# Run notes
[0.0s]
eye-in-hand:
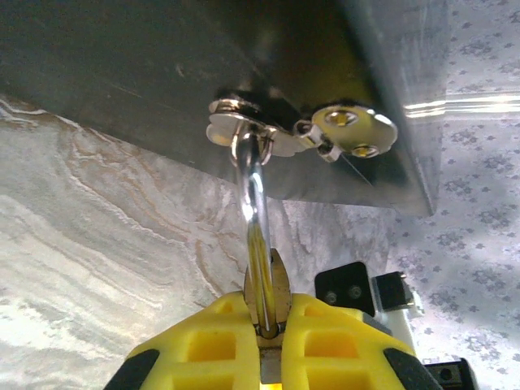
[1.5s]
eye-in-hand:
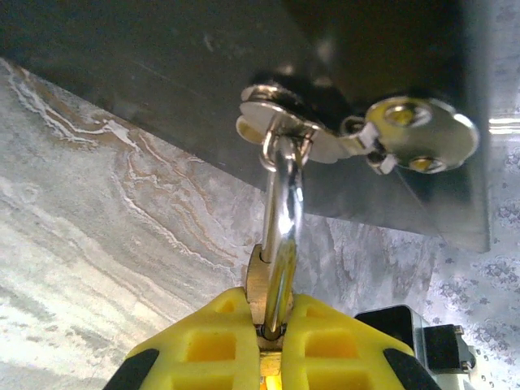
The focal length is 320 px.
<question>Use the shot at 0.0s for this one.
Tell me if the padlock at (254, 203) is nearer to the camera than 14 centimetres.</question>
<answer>Yes.</answer>
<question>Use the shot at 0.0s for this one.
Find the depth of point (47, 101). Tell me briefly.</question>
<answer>It's about 7.9 centimetres away.</answer>
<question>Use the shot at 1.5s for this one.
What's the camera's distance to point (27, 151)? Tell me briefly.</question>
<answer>Maybe 7.3 centimetres.</answer>
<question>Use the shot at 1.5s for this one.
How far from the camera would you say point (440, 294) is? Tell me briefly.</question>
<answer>About 59.6 centimetres from the camera.</answer>
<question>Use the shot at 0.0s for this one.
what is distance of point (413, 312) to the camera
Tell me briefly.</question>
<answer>21.4 centimetres.</answer>
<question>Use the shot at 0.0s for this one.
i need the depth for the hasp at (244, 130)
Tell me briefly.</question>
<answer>The camera is 6.5 centimetres from the hasp at (244, 130).</answer>
